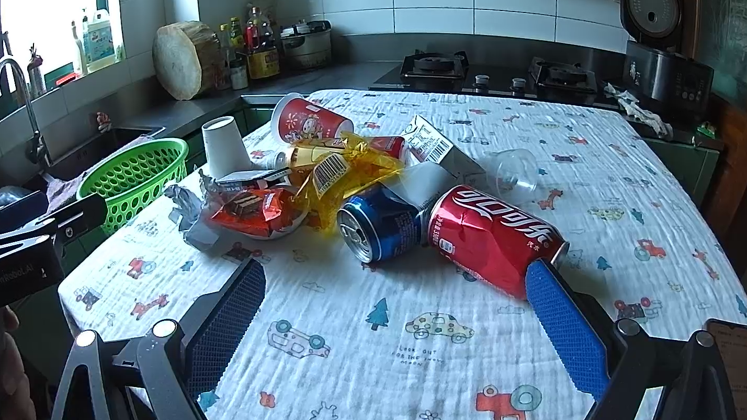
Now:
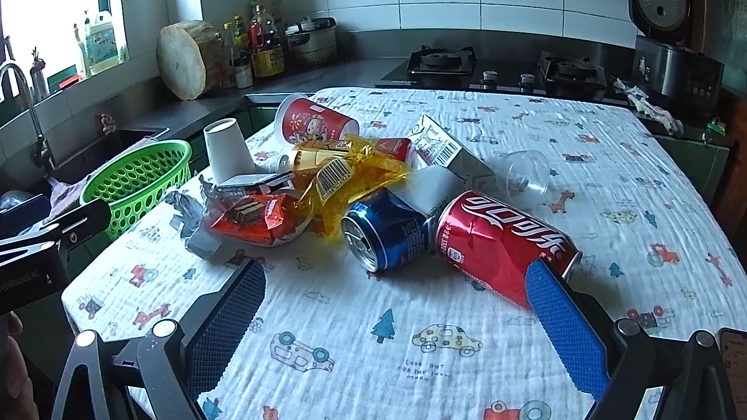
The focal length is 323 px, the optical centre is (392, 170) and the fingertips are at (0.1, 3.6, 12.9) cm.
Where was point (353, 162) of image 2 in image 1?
[349, 158]
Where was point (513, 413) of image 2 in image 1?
[505, 398]
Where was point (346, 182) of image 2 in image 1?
[342, 177]
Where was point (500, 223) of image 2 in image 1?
[489, 214]
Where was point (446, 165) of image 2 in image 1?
[438, 161]
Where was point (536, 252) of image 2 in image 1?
[524, 242]
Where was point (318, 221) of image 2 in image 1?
[314, 215]
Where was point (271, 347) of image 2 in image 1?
[268, 334]
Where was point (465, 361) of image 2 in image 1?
[457, 347]
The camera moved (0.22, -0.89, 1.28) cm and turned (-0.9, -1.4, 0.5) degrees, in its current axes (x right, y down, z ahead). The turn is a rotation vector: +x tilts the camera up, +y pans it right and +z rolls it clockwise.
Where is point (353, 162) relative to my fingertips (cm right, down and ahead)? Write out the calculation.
Same point in image 1: (349, 158)
Lens distortion: small
Without the rotation = (349, 158) rotated by (0.9, 1.4, -0.5) degrees = (357, 153)
Disparity in y = 153 - 162 = -9 px, too small to triangulate
Depth by eye ~ 29.2 cm
Right of the camera = (x - centre x) * depth / focal length = (353 - 392) * 29.2 / 323 = -3.5 cm
Down from the camera = (y - centre y) * depth / focal length = (162 - 170) * 29.2 / 323 = -0.7 cm
Offset = (right, down, depth) - fingertips = (-3.5, -0.7, 29.2) - (0.1, 3.6, 12.9) = (-3.6, -4.3, 16.3) cm
Between the fingers? no
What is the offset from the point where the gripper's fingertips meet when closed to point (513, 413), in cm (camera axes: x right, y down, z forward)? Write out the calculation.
Same point in image 1: (505, 398)
Lens distortion: too large to triangulate
Depth by eye ~ 15.1 cm
Right of the camera ~ 7.7 cm
Down from the camera ~ 15.5 cm
Offset = (right, down, depth) - fingertips = (7.7, 15.5, 15.1) - (0.1, 3.6, 12.9) = (7.6, 11.9, 2.2) cm
Between the fingers? no
